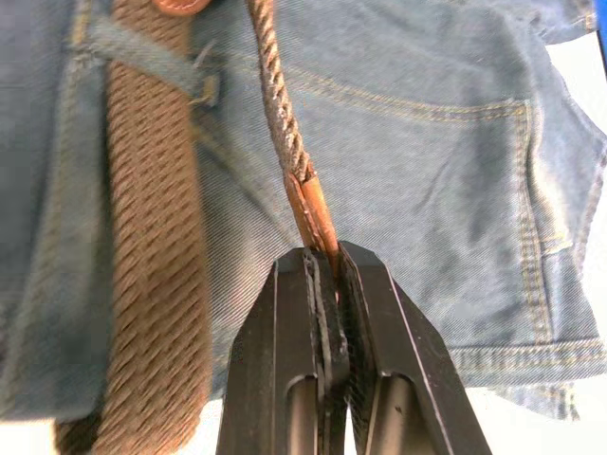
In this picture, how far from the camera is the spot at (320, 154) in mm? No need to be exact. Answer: ~184 millimetres
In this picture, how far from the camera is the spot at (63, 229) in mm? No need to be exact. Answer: ~115 millimetres
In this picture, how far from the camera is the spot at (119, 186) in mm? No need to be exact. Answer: ~116 millimetres
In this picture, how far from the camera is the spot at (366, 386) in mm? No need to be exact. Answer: ~61 millimetres
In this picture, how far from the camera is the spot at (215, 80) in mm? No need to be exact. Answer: ~152 millimetres
